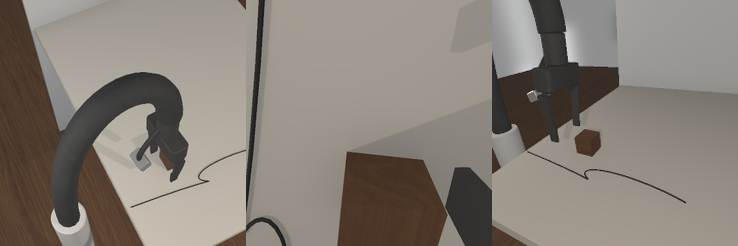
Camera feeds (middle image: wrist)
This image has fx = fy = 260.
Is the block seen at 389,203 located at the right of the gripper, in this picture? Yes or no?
yes

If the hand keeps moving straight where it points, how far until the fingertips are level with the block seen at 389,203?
Around 0.5 in to go.

